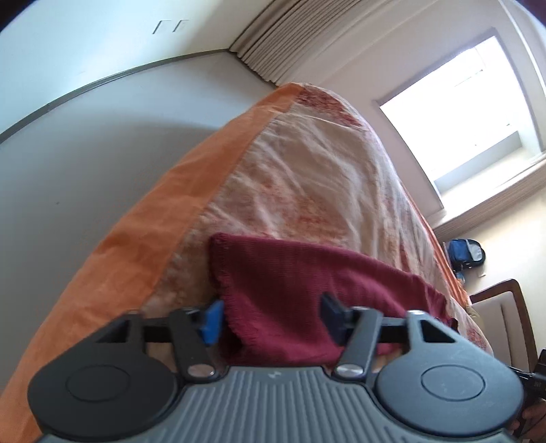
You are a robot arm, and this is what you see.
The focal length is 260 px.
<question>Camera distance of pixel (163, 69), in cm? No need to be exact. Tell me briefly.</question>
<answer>The distance between the lens and pixel (163, 69) is 109 centimetres.</answer>
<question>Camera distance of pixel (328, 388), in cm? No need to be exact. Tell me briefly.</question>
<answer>The distance between the lens and pixel (328, 388) is 5 centimetres.</answer>
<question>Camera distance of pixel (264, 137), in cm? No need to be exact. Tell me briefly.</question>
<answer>The distance between the lens and pixel (264, 137) is 25 centimetres.</answer>
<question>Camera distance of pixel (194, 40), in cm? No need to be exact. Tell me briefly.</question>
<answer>The distance between the lens and pixel (194, 40) is 122 centimetres.</answer>
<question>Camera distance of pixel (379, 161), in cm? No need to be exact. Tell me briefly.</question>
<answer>The distance between the lens and pixel (379, 161) is 38 centimetres.</answer>
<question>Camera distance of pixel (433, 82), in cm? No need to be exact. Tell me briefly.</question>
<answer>The distance between the lens and pixel (433, 82) is 187 centimetres.</answer>
